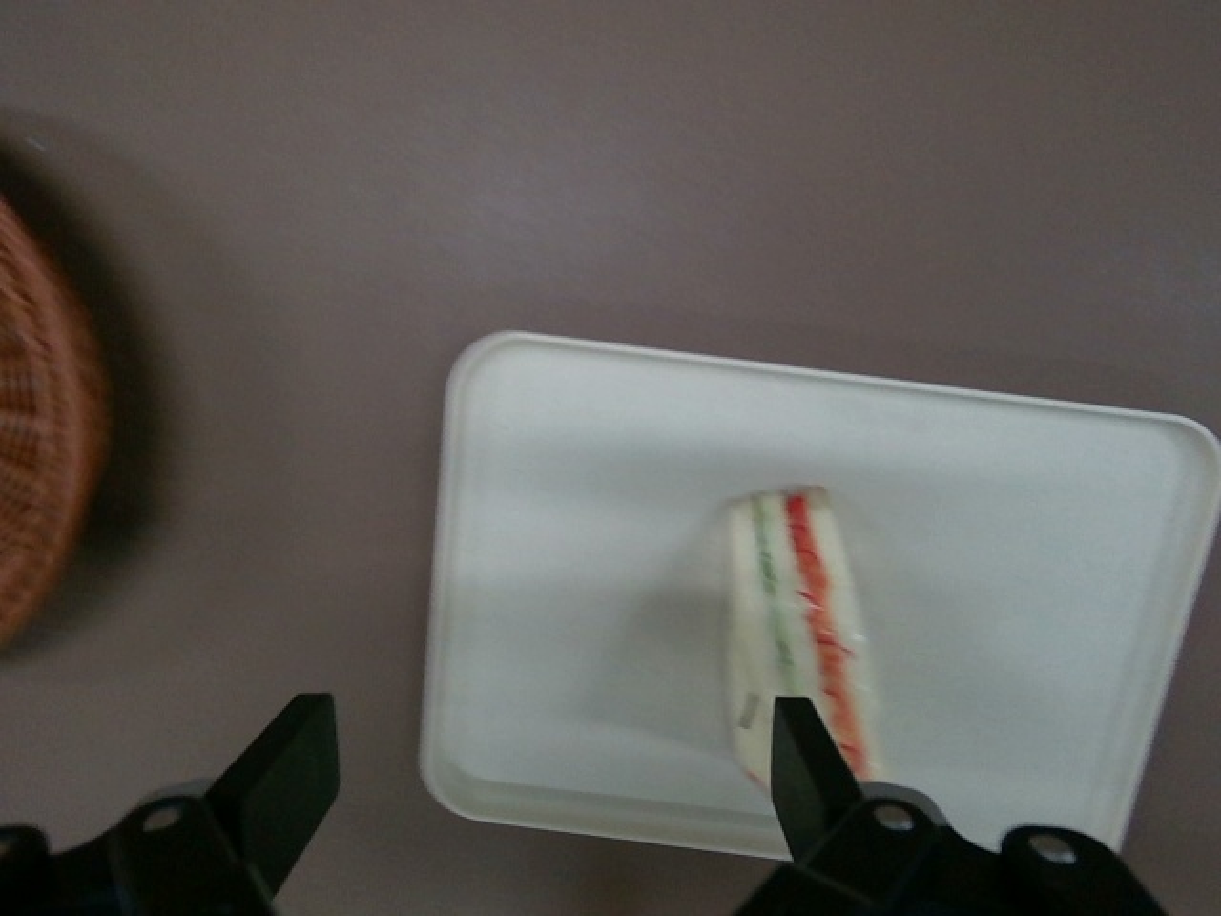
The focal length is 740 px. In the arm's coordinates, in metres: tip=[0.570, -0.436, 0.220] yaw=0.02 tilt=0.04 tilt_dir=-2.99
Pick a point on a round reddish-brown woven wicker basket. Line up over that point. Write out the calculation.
Round reddish-brown woven wicker basket: pixel (52, 392)
Going straight down, the gripper lands at: (606, 499)
Error right in the picture: about -0.236 m
Error up in the picture: about 0.061 m
Picture right, in the arm's axes = (cos(yaw), sin(yaw)) = (cos(0.02), sin(0.02)) = (1.000, 0.020)
Picture up, in the arm's axes = (-sin(yaw), cos(yaw)) = (-0.020, 1.000)
Move = error right * picture right + error up * picture up = -0.236 * (1.000, 0.020) + 0.061 * (-0.020, 1.000) = (-0.237, 0.056) m
Goal = tip + move = (0.570, -0.436) + (-0.237, 0.056) = (0.333, -0.380) m
Distance to move = sqrt((-0.237)^2 + 0.056^2) = 0.244 m
Lined up already (within 0.02 m)? 0.244 >= 0.02, so no
